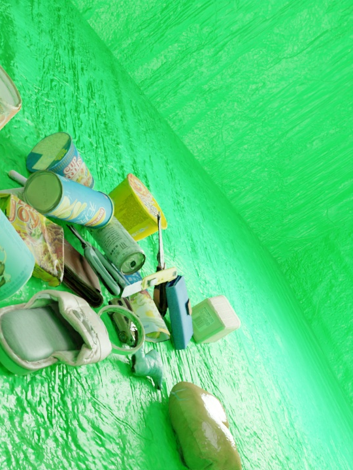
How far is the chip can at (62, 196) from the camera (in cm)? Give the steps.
Edge pixels: (24, 183), (111, 219)
Actual span across the view ≈ 15.6 cm
Span in pixels = sqrt((111 - 24)^2 + (219 - 183)^2) = 94 px
Focal length ≈ 600 px
Distance = focal length * actual span / span in pixels = 600 * 15.6 / 94 = 99.6 cm
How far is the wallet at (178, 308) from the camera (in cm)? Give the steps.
Edge pixels: (174, 279), (184, 348)
Actual span across the view ≈ 14.3 cm
Span in pixels = sqrt((184 - 174)^2 + (348 - 279)^2) = 70 px
Distance = focal length * actual span / span in pixels = 600 * 14.3 / 70 = 122.6 cm
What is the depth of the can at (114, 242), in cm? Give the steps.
Edge pixels: (100, 227), (137, 271)
Actual span across the view ≈ 10.7 cm
Span in pixels = sqrt((137 - 100)^2 + (271 - 227)^2) = 57 px
Distance = focal length * actual span / span in pixels = 600 * 10.7 / 57 = 112.6 cm
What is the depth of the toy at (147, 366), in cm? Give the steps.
Edge pixels: (156, 349), (156, 388)
Actual span across the view ≈ 6.4 cm
Span in pixels = 388 - 349 = 39 px
Distance = focal length * actual span / span in pixels = 600 * 6.4 / 39 = 98.5 cm
